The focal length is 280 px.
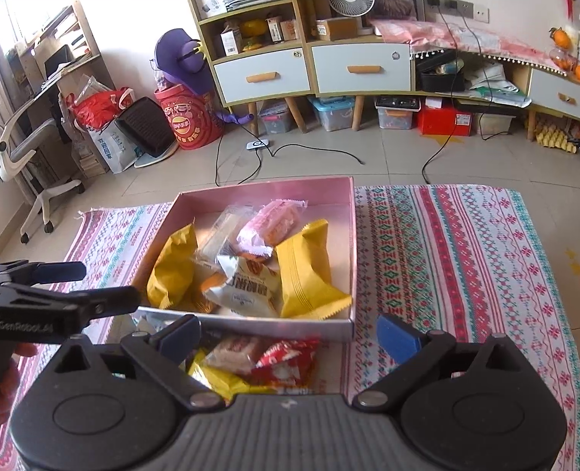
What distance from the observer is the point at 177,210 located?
396 mm

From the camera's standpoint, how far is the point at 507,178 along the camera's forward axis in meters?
0.821

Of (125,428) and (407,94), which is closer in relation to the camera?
(125,428)

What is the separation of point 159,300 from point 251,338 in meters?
0.110

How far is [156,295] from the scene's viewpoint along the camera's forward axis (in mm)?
277

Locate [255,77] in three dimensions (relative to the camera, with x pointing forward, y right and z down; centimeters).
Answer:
(99.5, -13.6, -62.5)

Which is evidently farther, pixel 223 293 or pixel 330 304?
pixel 223 293

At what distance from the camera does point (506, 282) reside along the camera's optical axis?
25.2cm

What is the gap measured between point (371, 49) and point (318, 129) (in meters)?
0.453

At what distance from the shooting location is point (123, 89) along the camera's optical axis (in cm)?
125.9

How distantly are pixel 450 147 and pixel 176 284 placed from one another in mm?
1110

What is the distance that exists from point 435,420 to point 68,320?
0.530 ft

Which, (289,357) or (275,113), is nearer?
(289,357)

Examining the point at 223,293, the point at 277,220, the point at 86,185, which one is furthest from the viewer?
the point at 86,185

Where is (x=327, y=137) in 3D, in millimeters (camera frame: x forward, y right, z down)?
(1147, 158, -414)

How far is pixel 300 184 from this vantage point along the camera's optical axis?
0.367 m

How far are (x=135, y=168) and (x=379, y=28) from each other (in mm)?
1363

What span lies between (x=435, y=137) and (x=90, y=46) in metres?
1.917

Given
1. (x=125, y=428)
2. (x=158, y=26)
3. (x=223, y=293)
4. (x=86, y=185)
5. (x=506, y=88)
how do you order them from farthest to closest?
1. (x=86, y=185)
2. (x=158, y=26)
3. (x=506, y=88)
4. (x=223, y=293)
5. (x=125, y=428)

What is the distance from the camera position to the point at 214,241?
0.327 meters

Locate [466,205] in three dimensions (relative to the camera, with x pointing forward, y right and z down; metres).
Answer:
(0.341, 0.246, -0.044)

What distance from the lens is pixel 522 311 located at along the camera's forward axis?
0.224 meters

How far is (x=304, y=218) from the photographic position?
37.6cm
